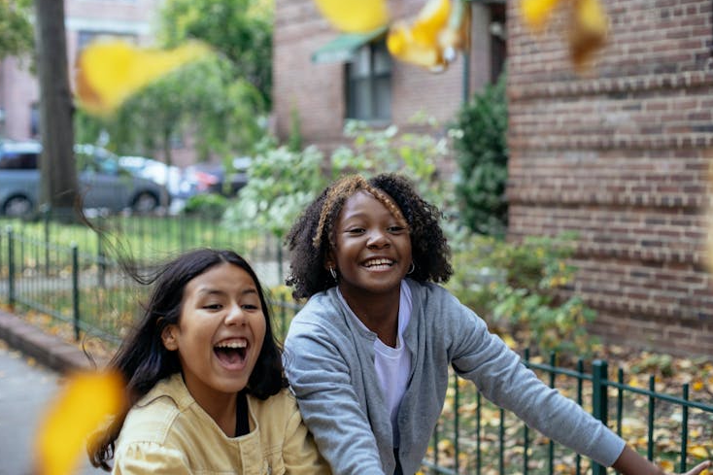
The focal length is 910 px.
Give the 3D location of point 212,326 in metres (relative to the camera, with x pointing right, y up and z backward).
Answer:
(-0.34, -0.21, -2.15)

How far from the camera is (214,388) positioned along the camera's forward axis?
7.15ft

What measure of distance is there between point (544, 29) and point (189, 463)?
245 inches

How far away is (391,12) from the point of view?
14275 millimetres

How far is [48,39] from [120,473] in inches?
548

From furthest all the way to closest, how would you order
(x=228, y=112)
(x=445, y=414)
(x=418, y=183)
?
(x=228, y=112) > (x=418, y=183) > (x=445, y=414)

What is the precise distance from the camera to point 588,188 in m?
7.38

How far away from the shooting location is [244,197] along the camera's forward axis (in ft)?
32.3

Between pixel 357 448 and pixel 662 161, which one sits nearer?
pixel 357 448

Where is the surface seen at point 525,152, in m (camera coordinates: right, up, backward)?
(1.45, 0.74, -7.87)

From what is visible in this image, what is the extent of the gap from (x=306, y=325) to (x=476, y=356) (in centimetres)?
50

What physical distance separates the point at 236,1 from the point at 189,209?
10820mm

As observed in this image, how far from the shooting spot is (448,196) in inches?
400

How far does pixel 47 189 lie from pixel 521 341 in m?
10.3

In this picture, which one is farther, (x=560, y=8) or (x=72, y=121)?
(x=72, y=121)

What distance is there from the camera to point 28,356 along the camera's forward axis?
7.42 metres

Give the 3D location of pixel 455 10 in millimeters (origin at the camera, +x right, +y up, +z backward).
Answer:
(1365, 3147, -12642)

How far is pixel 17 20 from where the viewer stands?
17.9 meters

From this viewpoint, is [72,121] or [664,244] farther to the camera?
[72,121]

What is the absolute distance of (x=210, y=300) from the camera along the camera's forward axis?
2204 millimetres

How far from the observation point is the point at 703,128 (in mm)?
6578

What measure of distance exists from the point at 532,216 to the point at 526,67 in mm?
1266

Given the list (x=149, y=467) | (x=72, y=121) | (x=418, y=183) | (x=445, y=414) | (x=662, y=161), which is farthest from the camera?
(x=72, y=121)
